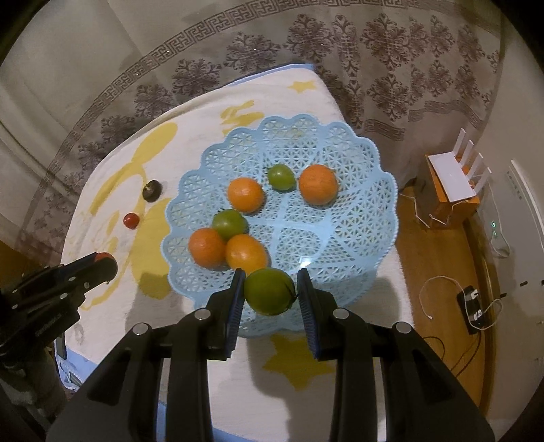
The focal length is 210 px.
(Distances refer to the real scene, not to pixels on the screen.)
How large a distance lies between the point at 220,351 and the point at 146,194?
0.321m

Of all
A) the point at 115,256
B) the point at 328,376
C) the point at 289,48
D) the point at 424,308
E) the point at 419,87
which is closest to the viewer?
the point at 328,376

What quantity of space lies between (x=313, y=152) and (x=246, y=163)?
79 millimetres

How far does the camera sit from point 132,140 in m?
0.478

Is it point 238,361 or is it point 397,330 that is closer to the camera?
point 397,330

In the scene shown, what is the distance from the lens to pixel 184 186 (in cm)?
21.5

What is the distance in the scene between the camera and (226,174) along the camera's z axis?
0.237 m

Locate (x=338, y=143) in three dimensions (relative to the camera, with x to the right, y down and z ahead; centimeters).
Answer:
(6.7, -7.9, 18.9)

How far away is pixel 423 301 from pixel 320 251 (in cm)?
80.1

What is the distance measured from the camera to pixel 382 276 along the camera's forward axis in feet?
0.532

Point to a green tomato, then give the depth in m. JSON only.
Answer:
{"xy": [269, 291], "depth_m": 0.106}

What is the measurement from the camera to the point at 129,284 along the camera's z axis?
0.863ft

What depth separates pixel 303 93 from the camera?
29.4cm

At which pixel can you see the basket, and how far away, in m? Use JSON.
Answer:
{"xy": [360, 204], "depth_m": 0.173}

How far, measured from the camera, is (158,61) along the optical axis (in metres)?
0.342

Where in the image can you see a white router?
(456, 177)

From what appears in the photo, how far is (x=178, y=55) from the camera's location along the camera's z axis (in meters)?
0.346

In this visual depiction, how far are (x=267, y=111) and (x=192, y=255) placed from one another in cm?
24.2

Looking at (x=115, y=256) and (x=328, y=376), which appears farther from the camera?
(x=115, y=256)

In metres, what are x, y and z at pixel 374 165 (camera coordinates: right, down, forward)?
(0.088, -0.049, 0.156)
